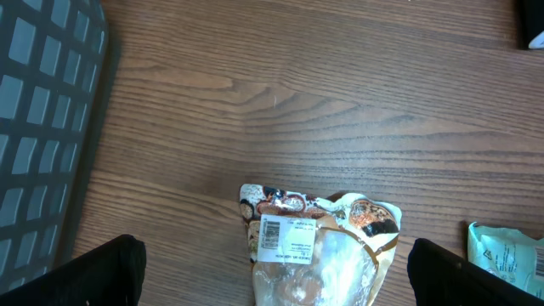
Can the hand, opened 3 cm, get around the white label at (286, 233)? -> No.
